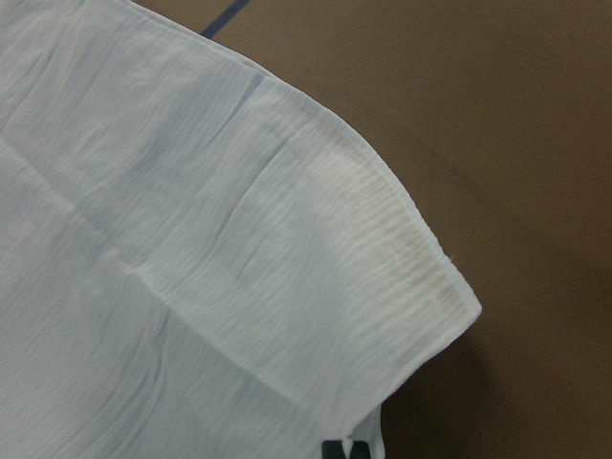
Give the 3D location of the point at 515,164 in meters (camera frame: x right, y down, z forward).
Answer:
(0.123, -0.037, 0.260)

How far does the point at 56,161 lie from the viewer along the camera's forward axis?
1.106ft

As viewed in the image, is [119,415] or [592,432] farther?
[119,415]

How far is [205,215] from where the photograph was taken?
0.967 feet

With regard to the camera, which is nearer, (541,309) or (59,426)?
(541,309)

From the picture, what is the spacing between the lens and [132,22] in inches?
14.10

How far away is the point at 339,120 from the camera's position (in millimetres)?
292

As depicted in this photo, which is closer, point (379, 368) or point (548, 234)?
point (379, 368)

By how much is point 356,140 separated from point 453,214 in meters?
0.077

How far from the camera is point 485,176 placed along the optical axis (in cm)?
26.3

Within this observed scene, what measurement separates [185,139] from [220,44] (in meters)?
0.079

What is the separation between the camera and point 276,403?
25.2cm

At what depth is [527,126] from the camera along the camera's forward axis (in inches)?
10.39

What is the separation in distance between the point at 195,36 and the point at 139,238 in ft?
0.526

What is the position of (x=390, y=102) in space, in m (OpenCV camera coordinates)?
(0.054, -0.082, 0.288)

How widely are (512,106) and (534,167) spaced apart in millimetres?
41

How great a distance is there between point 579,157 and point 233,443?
0.257m

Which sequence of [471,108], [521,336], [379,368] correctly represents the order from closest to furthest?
[379,368] < [521,336] < [471,108]

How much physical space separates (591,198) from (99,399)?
12.47 inches

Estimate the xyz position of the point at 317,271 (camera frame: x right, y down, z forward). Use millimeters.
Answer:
(6, 25, 262)

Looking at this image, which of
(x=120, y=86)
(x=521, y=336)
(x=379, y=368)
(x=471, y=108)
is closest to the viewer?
(x=379, y=368)

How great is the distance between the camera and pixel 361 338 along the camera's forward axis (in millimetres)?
228

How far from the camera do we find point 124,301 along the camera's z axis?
11.48 inches
